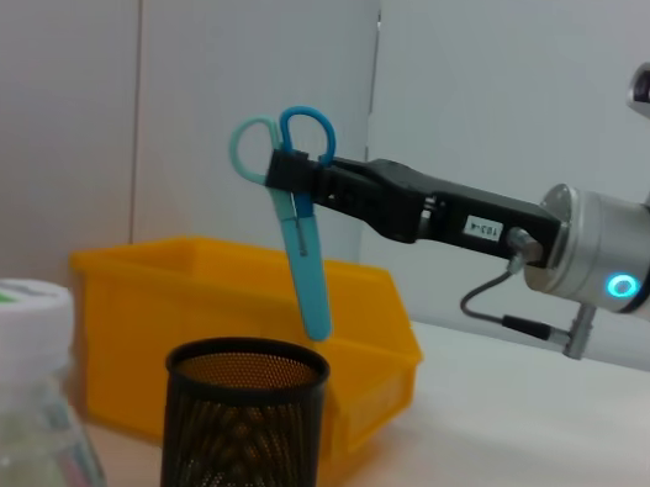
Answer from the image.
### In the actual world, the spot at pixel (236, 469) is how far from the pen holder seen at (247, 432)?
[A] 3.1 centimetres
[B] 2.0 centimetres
[B] 2.0 centimetres

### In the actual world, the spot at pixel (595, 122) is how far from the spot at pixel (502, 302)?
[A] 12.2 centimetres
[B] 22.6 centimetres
[B] 22.6 centimetres

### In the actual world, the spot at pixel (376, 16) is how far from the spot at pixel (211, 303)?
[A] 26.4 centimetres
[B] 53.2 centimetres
[B] 53.2 centimetres

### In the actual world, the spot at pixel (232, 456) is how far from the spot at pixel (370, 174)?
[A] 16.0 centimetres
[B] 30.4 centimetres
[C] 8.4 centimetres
[A] 16.0 centimetres

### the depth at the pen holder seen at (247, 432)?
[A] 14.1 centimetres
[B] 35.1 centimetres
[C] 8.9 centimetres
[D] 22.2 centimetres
[B] 35.1 centimetres

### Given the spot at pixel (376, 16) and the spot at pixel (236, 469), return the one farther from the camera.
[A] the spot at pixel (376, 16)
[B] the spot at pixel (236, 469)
[A] the spot at pixel (376, 16)

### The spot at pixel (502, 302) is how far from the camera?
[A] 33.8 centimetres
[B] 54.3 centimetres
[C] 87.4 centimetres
[C] 87.4 centimetres

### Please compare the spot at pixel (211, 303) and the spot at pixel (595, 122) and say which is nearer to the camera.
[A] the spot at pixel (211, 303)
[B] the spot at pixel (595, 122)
[A] the spot at pixel (211, 303)

